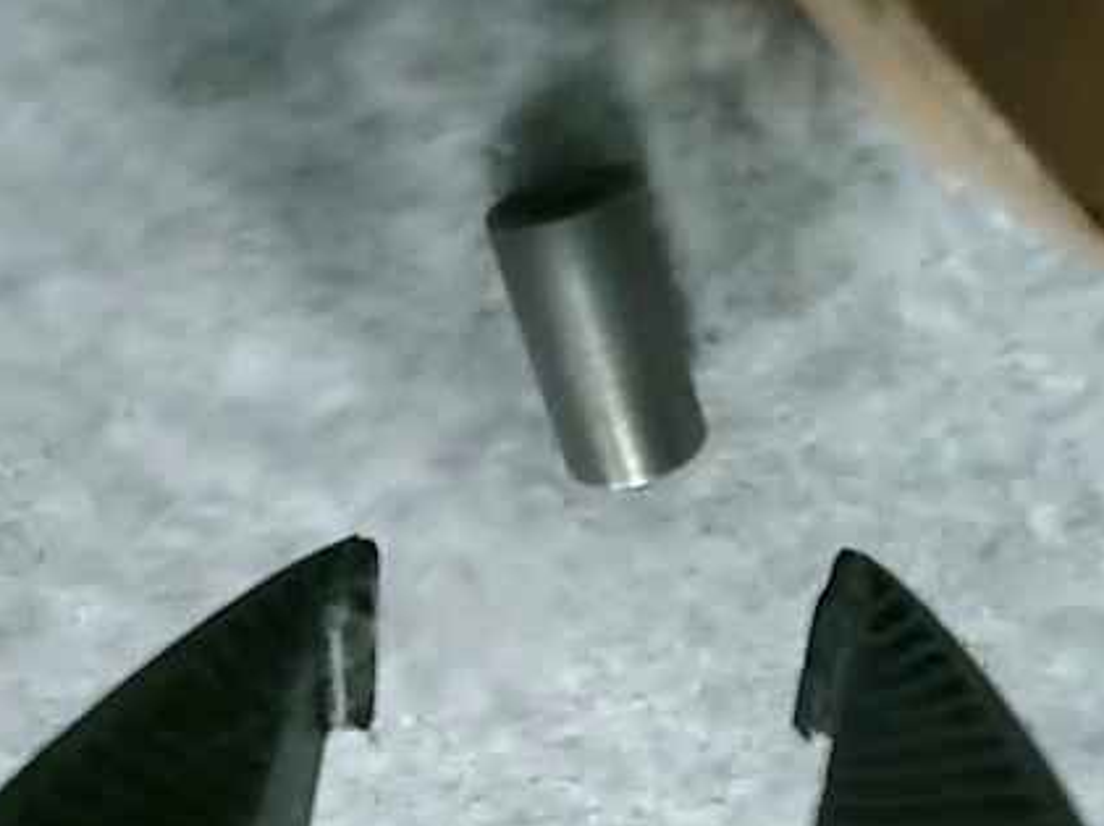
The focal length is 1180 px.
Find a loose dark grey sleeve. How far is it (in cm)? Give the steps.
Pixel: (596, 329)
Edge pixels: (558, 177), (650, 480)
Size in the image = √((650 - 558)² + (480 - 177)²) = 317 px
Physical size ≈ 3.8 cm
Distance = focal length · physical size / size in the image = 1180 · 3.8 / 317 = 14.1 cm
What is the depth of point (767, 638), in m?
0.168
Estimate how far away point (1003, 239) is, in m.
0.148
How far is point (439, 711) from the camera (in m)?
0.169
